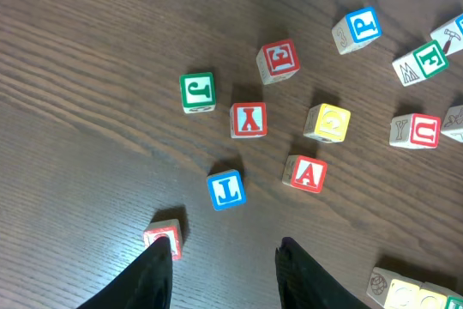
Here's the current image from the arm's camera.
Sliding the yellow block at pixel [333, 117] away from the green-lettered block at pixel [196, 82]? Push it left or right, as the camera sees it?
right
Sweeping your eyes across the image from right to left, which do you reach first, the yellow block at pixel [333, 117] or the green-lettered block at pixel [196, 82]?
the yellow block
